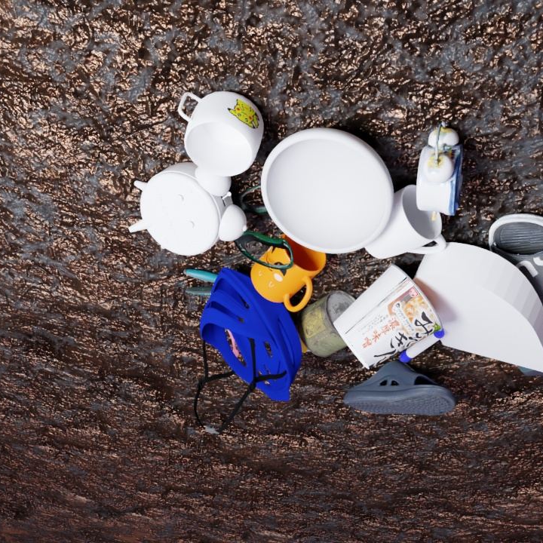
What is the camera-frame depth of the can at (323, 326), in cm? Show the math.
Edge pixels: (327, 293), (327, 356)
True size across the view ≈ 10.3 cm
Size in the image = 356 − 293 = 63 px
Focal length ≈ 690 px
Distance = focal length × true size / size in the image = 690 × 10.3 / 63 = 112.8 cm
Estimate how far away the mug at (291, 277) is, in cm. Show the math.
Edge pixels: (299, 244), (272, 302)
True size across the view ≈ 9.6 cm
Size in the image = √((299 − 272)² + (302 − 244)²) = 64 px
Distance = focal length × true size / size in the image = 690 × 9.6 / 64 = 103.5 cm
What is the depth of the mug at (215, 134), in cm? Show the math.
Edge pixels: (184, 134), (263, 133)
True size across the view ≈ 10.0 cm
Size in the image = √((263 − 184)² + (134 − 133)²) = 79 px
Distance = focal length × true size / size in the image = 690 × 10.0 / 79 = 87.3 cm
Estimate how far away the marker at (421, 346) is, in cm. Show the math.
Edge pixels: (399, 360), (444, 329)
True size across the view ≈ 9.2 cm
Size in the image = √((444 − 399)² + (360 − 329)²) = 55 px
Distance = focal length × true size / size in the image = 690 × 9.2 / 55 = 115.4 cm
